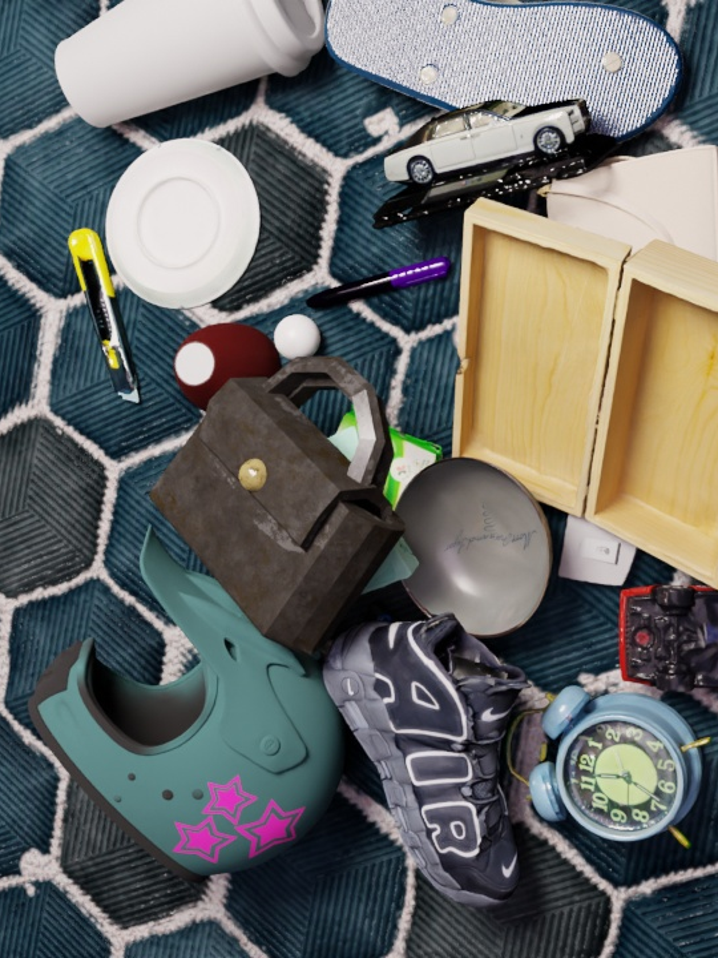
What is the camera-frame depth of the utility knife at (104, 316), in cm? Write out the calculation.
Opposite edges: (79, 228), (135, 403)
Real span parallel to the image plane: about 17.2 cm
Apparent span = sqrt((135 - 79)^2 + (403 - 228)^2) = 184 px
Focal length: about 1220 px
Depth = focal length * real span / apparent span = 1220 * 17.2 / 184 = 114.0 cm
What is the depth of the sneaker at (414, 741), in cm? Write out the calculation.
Opposite edges: (364, 623), (506, 899)
Real span parallel to the image plane: about 24.7 cm
Apparent span = sqrt((506 - 364)^2 + (899 - 623)^2) = 310 px
Depth = focal length * real span / apparent span = 1220 * 24.7 / 310 = 97.2 cm
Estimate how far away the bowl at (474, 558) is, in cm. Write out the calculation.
Opposite edges: (476, 459), (476, 637)
Real span parallel to the image plane: about 14.6 cm
Apparent span = 637 - 459 = 178 px
Depth = focal length * real span / apparent span = 1220 * 14.6 / 178 = 100.1 cm
